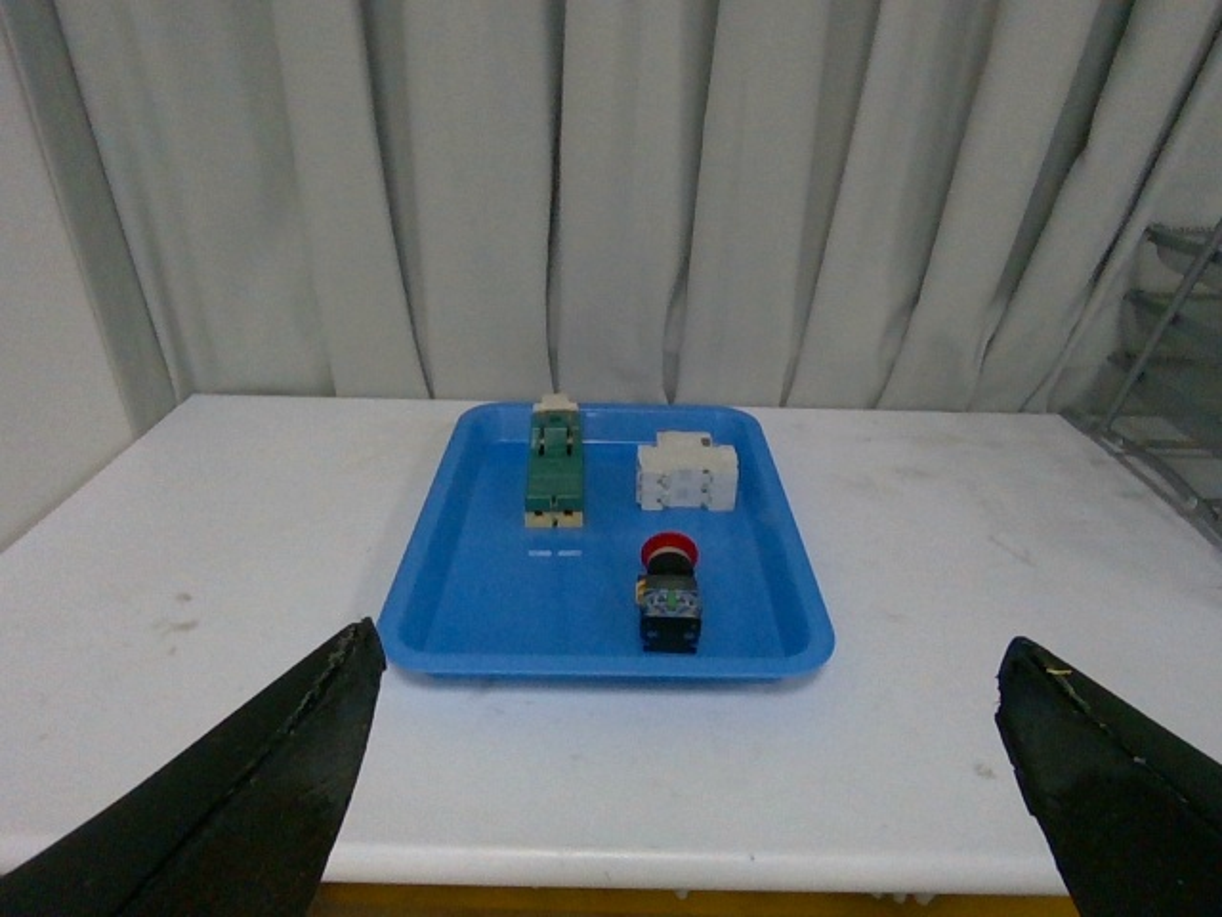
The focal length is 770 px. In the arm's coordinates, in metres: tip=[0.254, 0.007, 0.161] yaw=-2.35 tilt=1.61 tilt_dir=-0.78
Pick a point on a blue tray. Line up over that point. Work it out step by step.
Blue tray: pixel (493, 597)
Spot straight below the gripper: below the picture
Error right in the picture ≈ -0.079 m
Error up in the picture ≈ 0.325 m
Picture right, in the arm's axes = (cos(yaw), sin(yaw)) = (cos(-2.35), sin(-2.35)) = (-0.703, -0.711)
Picture up, in the arm's axes = (-sin(yaw), cos(yaw)) = (0.711, -0.703)
Move = error right · picture right + error up · picture up = -0.079 · (-0.703, -0.711) + 0.325 · (0.711, -0.703) = (0.287, -0.172) m
Goal = tip + move = (0.254, 0.007) + (0.287, -0.172) = (0.541, -0.165) m
Length of the move = √(0.287² + (-0.172)²) = 0.335 m
Already lined up (within 0.02 m)? 0.335 ≥ 0.02, so no
